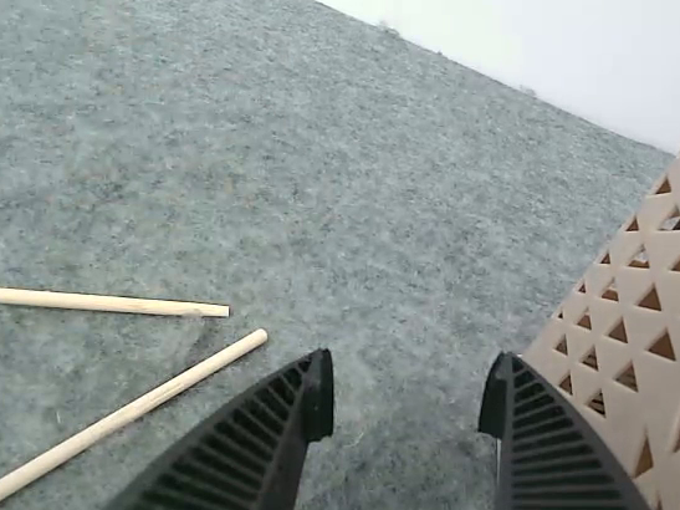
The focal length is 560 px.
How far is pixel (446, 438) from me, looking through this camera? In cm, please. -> 19.5 cm
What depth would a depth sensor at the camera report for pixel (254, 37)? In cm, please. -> 31.1 cm
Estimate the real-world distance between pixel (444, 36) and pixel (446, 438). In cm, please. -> 24.0 cm
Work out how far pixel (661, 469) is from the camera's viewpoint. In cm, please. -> 11.3 cm
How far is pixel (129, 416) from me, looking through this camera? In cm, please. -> 18.2 cm
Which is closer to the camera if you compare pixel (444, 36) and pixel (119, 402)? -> pixel (119, 402)
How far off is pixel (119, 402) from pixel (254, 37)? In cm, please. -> 21.0 cm
